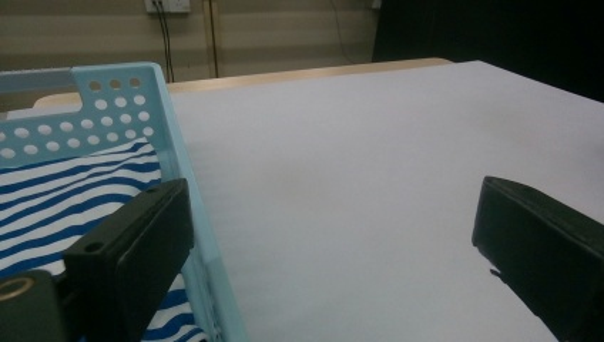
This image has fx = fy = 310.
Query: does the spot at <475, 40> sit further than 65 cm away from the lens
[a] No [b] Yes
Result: [b] Yes
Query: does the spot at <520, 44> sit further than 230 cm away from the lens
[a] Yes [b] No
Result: [b] No
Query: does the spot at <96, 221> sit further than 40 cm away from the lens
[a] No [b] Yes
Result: [a] No
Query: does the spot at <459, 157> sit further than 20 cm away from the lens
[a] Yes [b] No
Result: [a] Yes
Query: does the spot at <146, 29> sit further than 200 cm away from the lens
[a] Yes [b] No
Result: [b] No
